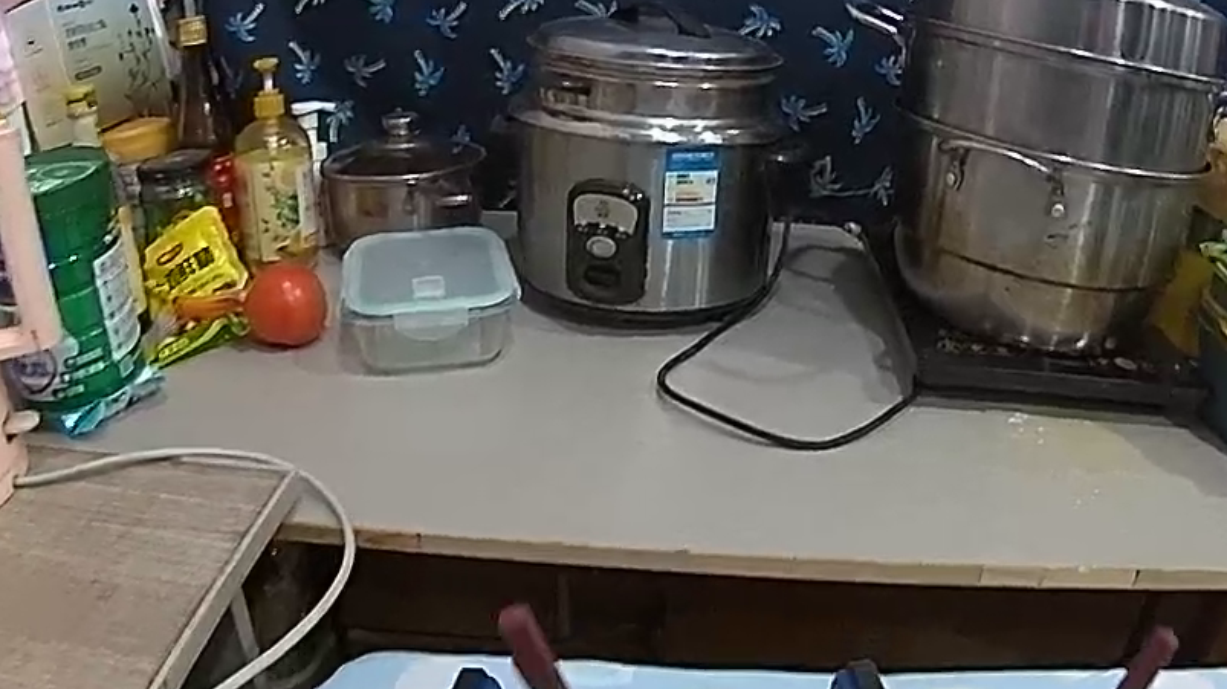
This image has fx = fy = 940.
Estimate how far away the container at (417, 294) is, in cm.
76.9
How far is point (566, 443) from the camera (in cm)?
67.8
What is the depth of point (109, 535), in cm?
50.6
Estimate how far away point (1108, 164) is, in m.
0.647
